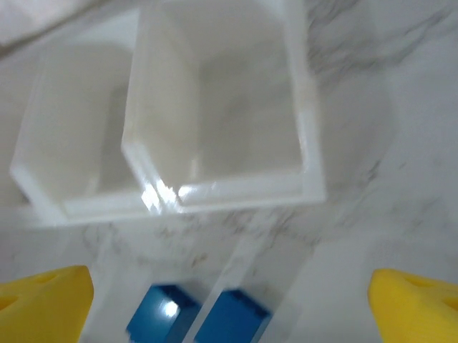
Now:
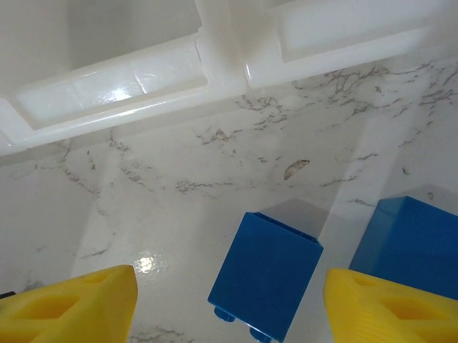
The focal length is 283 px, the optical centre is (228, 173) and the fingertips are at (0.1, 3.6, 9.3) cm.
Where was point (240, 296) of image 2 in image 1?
[140, 330]
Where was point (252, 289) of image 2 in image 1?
[147, 327]
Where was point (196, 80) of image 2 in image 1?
[144, 208]
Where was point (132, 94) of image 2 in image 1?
[118, 208]
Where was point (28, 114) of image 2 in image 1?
[66, 212]
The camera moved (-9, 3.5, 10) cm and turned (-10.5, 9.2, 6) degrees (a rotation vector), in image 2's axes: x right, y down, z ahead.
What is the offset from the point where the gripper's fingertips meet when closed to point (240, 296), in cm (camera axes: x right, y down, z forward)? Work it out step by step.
Match in image 1: (140, 330)
Lens distortion: small
Corrected for the turn = (140, 330) rotated by (10.5, -9.2, -6) degrees = (111, 285)
Parallax in x = 111 - 240 = -129 px
Pixels from centre = 111 - 228 = -117 px
Depth = (focal length * move right - pixels from centre * move ahead) / parallax = (283 * (-9) - (-117) * 10) / (-129) = (-2547 - (-1170)) / (-129) = -1377 / (-129) = 10.7 cm
Right of the camera = (x - centre x) * depth / focal length = (240 - 228) * 10.7 / 283 = 0.5 cm
Down from the camera = (y - centre y) * depth / focal length = (296 - 173) * 10.7 / 283 = 4.7 cm
Offset = (right, down, depth) - fingertips = (0.5, 4.7, 10.7) - (0.1, 3.6, 9.3) = (0.4, 1.1, 1.4) cm
Would closing now pinch that exact spot? maybe
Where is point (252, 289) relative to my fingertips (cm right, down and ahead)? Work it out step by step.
Match in image 1: (147, 327)
Lens distortion: small
Corrected for the turn = (147, 327) rotated by (10.5, -9.2, -6) degrees = (118, 281)
Parallax in x = 118 - 252 = -134 px
Pixels from centre = 118 - 228 = -110 px
Depth = (focal length * move right - pixels from centre * move ahead) / parallax = (283 * (-9) - (-110) * 10) / (-134) = (-2547 - (-1100)) / (-134) = -1447 / (-134) = 10.8 cm
Right of the camera = (x - centre x) * depth / focal length = (252 - 228) * 10.8 / 283 = 0.9 cm
Down from the camera = (y - centre y) * depth / focal length = (289 - 173) * 10.8 / 283 = 4.4 cm
Offset = (right, down, depth) - fingertips = (0.9, 4.4, 10.8) - (0.1, 3.6, 9.3) = (0.8, 0.8, 1.5) cm
Would closing now pinch that exact spot? maybe
